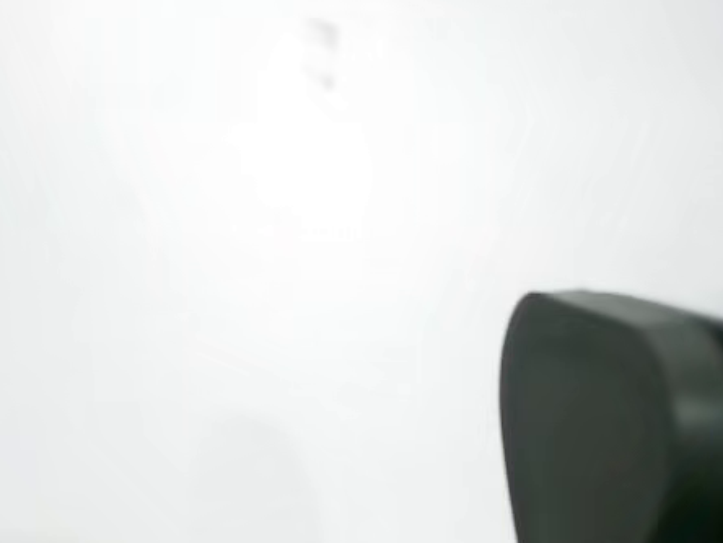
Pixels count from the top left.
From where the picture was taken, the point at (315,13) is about 26 cm away.
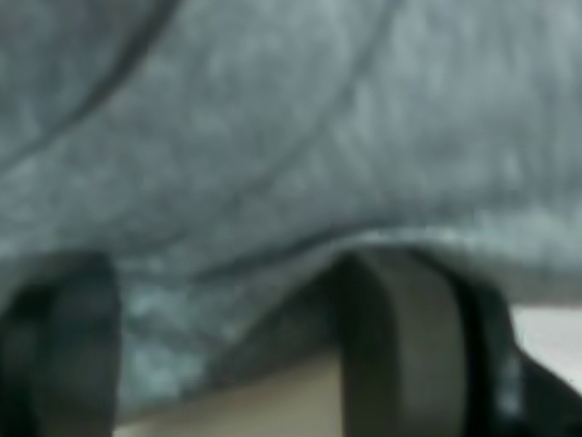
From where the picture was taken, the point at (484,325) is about 9 cm away.
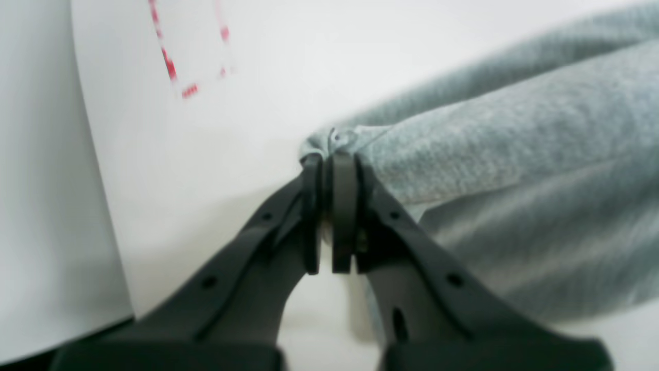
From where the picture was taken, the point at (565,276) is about 15 cm away.
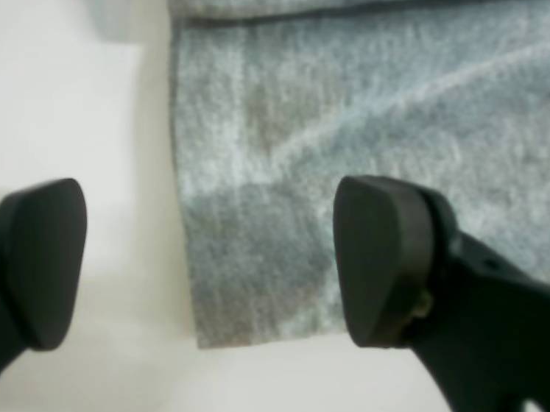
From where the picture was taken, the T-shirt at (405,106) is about 14 cm away.
